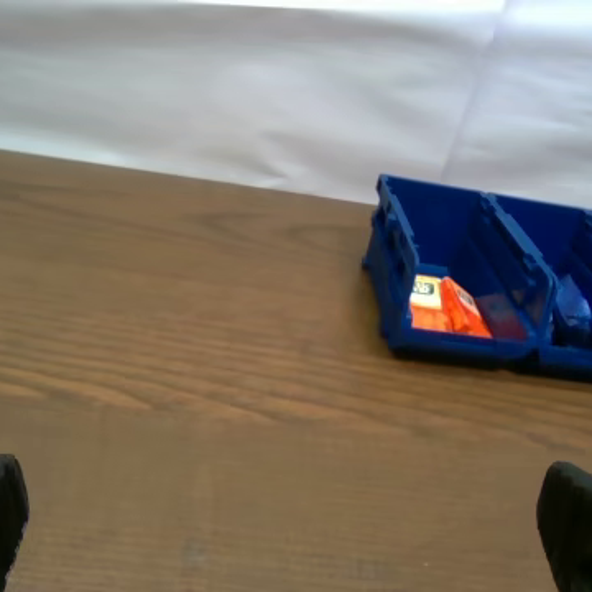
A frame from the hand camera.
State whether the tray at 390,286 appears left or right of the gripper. Confirmed: right.
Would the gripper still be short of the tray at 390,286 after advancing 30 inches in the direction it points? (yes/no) no
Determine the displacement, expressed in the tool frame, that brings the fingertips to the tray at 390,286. Shift 2.7 inches to the right, 3.8 inches down and 11.6 inches forward.
